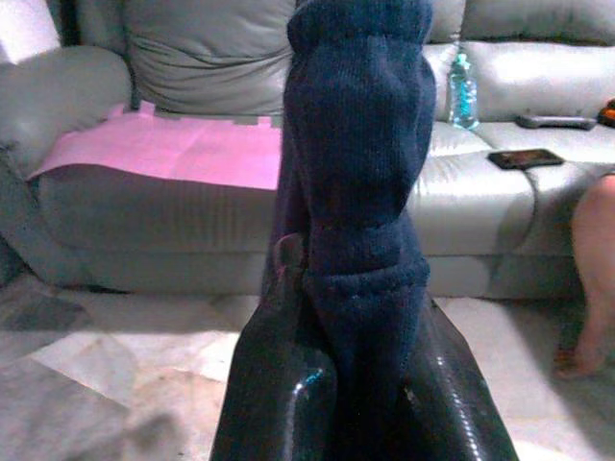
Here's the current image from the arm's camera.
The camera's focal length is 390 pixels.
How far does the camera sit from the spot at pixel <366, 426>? around 61 mm
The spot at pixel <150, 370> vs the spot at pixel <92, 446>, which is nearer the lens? the spot at pixel <92, 446>
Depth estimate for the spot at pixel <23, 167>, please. around 790 mm
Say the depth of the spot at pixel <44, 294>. around 1068 mm
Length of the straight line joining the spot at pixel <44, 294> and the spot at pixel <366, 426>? around 1263 mm
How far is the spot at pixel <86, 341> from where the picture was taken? around 960 mm
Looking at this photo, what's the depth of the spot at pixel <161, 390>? around 873 mm
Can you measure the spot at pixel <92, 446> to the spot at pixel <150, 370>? around 180 mm
